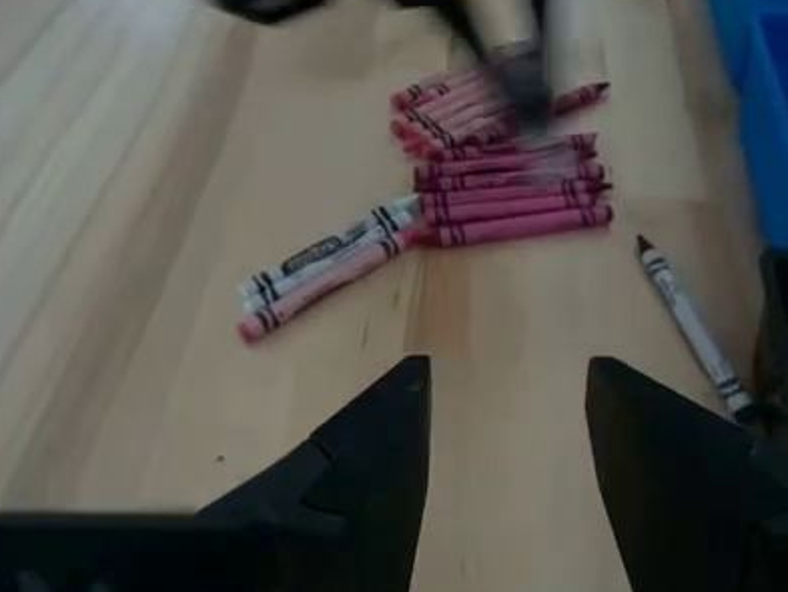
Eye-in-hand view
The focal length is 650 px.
If the pink-red crayon @ (373, 253) and the magenta crayon @ (574, 187) traded places, would the pink-red crayon @ (373, 253) then be on the left or right of the magenta crayon @ (574, 187) in the photo? right
Which sideways error, right or left from the camera's view, does the pink-red crayon @ (373, 253) have when the gripper is the reference? left
If I nudge the magenta crayon @ (574, 187) horizontally to decrease its separation from the gripper, does it move right or left? left
